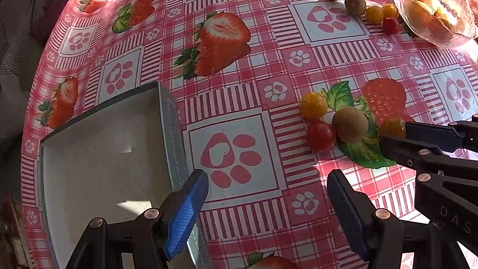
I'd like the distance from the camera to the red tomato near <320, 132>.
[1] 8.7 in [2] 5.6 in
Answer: [2]
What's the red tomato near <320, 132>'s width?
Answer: 0.8 in
